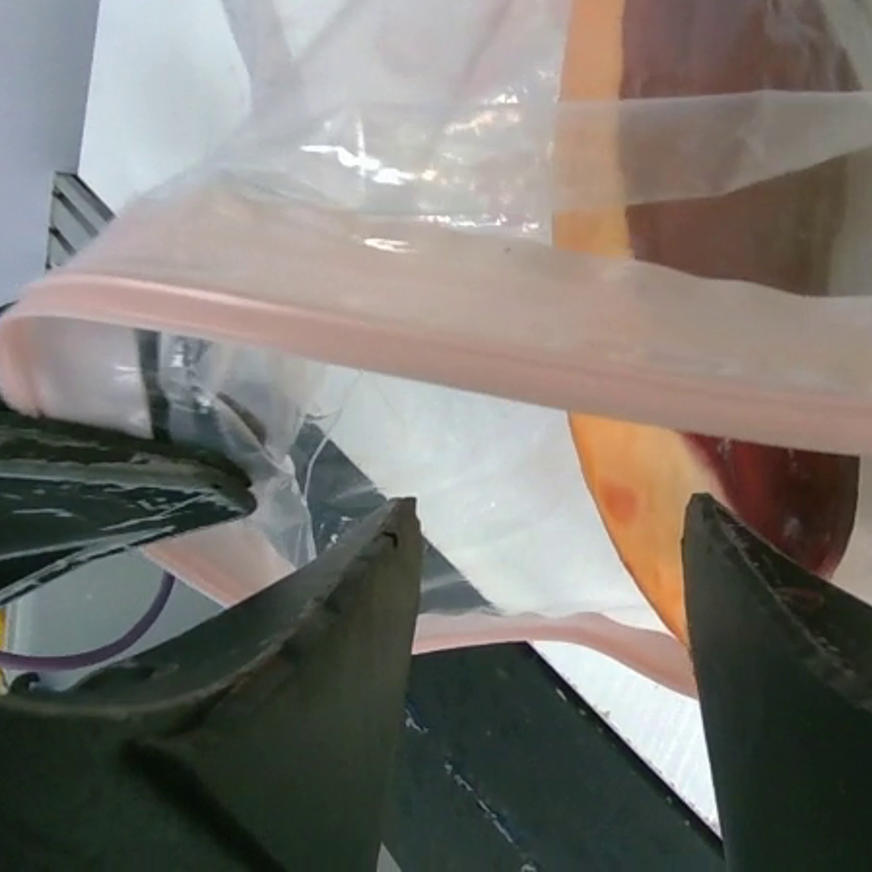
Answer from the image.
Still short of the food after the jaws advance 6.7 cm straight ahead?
yes

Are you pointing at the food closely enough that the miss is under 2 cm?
no

